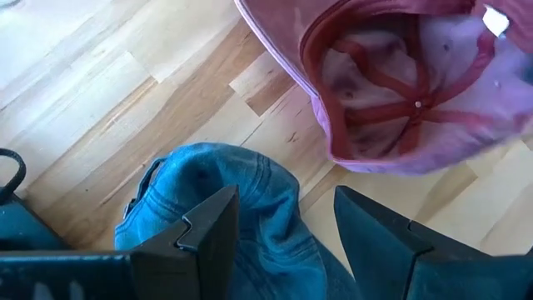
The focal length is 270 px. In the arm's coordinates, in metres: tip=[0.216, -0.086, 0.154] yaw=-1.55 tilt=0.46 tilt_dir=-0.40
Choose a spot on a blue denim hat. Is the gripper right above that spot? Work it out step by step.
Blue denim hat: pixel (271, 204)
Spot straight below the gripper: (256, 186)
Offset right in the picture ≈ 0.012 m
Offset up in the picture ≈ -0.014 m
Picture right, in the arm's axes = (cos(yaw), sin(yaw)) = (cos(-1.55), sin(-1.55)) = (0.021, -1.000)
Picture up, in the arm's axes = (-sin(yaw), cos(yaw)) = (1.000, 0.021)
Move = offset right × picture right + offset up × picture up = 0.012 × (0.021, -1.000) + (-0.014) × (1.000, 0.021) = (-0.014, -0.012) m
Target = tip + move = (0.216, -0.086) + (-0.014, -0.012) = (0.202, -0.098) m
Length of the move = √((-0.014)² + (-0.012)²) = 0.018 m
Lined up (within 0.02 m)? 0.018 < 0.02, so yes
